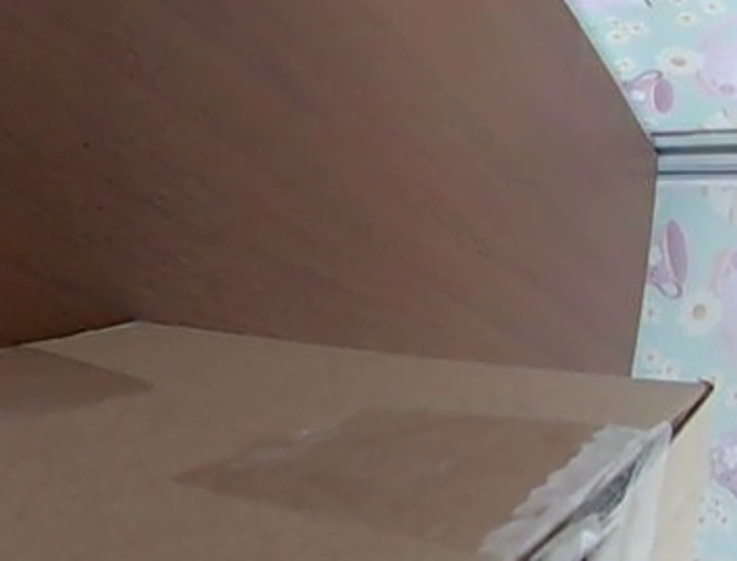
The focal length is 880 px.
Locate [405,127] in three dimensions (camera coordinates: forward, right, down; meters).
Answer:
(0.363, 0.016, -0.063)

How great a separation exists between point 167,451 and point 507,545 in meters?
0.057

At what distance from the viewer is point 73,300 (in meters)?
0.230

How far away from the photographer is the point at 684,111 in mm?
694

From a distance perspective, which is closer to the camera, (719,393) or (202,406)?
(202,406)

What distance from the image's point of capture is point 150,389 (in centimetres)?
16.8

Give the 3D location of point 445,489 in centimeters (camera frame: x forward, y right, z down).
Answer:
(10.9, 1.0, 2.6)

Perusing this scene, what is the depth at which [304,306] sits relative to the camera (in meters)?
0.313

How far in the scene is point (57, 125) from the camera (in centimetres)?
22.2

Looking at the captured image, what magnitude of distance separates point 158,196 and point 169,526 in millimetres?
170

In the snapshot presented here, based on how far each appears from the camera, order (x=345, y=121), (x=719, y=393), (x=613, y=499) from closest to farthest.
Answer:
(x=613, y=499) < (x=345, y=121) < (x=719, y=393)

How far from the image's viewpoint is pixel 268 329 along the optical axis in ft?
0.981

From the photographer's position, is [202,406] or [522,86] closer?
[202,406]

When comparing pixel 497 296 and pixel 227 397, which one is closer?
pixel 227 397

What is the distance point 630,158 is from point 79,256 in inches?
19.10

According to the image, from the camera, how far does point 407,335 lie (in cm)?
37.3

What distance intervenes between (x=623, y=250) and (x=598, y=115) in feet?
0.352

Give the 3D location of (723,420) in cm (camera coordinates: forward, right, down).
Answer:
(66.3, 29.7, 11.6)

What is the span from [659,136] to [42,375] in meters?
0.666

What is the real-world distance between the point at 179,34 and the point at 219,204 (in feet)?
0.180

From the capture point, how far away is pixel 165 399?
15.9 cm

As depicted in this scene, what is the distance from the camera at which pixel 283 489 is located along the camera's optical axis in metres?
0.111

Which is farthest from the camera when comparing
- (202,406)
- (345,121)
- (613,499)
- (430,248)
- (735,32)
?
(735,32)
